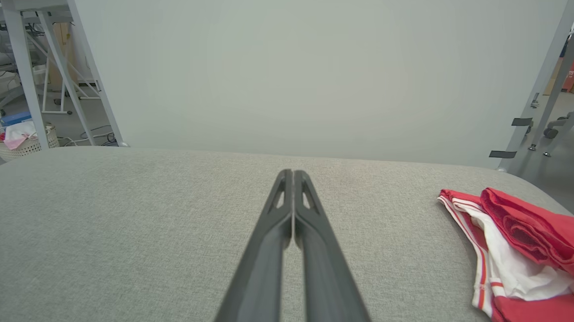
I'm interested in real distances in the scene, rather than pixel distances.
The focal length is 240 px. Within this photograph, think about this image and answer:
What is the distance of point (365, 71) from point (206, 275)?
0.554 m

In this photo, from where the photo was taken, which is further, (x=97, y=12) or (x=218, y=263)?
(x=97, y=12)

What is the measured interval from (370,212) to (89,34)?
86.7cm

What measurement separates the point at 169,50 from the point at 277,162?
467mm

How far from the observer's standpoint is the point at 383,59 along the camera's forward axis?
569 mm

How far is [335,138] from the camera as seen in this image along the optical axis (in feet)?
2.273

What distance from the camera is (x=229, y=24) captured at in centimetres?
58.2

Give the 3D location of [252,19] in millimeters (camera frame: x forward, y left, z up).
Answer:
(568, 84, 342)

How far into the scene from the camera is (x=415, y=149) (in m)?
0.672

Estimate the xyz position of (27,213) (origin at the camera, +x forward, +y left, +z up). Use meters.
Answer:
(0.327, 0.371, -0.076)

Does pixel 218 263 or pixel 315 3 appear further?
pixel 315 3

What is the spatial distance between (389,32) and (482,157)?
42.8 cm

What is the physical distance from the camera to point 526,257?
0.234m

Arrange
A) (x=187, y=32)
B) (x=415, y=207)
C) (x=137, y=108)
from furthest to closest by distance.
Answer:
(x=137, y=108) > (x=187, y=32) > (x=415, y=207)

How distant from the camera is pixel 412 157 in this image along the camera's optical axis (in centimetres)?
68.4

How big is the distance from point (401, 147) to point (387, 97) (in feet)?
0.505

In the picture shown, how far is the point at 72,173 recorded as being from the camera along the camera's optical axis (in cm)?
42.2

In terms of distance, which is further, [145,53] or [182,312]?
[145,53]

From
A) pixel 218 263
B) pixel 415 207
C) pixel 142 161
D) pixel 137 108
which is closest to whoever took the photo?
pixel 218 263

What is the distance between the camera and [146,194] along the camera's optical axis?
360 millimetres

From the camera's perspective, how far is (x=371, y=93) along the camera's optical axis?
61.4 centimetres

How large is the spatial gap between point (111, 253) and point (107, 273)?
2.8 cm

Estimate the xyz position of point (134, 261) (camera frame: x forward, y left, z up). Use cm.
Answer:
(25.7, 16.4, -10.9)
